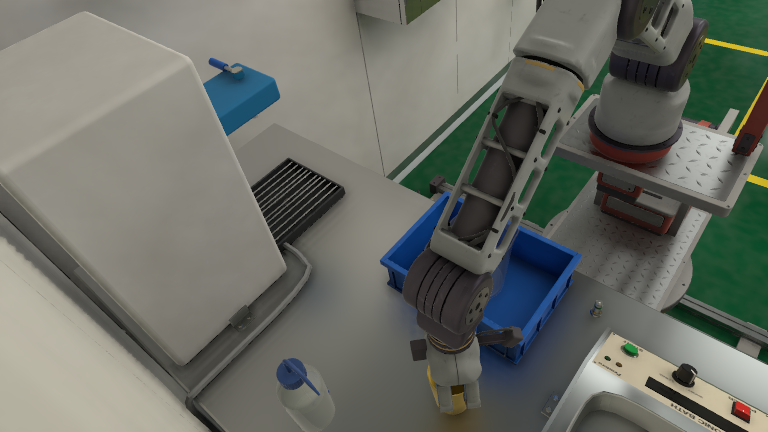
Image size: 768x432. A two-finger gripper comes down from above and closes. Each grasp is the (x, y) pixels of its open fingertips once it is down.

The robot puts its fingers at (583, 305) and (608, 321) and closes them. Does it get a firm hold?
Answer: Yes

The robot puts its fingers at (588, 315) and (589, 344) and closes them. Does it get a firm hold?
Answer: No

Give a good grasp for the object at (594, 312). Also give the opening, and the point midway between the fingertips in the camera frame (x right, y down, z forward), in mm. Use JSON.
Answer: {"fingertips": [[595, 325], [597, 298]], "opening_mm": 58, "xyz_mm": [389, 175, 912]}

